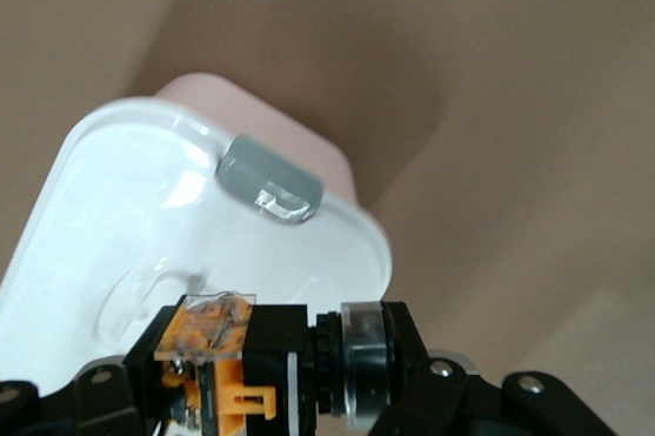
* **grip width for the grey latch:** 3.4 centimeters
* **the grey latch maximum length:** 6.3 centimeters
* **the grey latch depth (from camera):** 26.6 centimeters
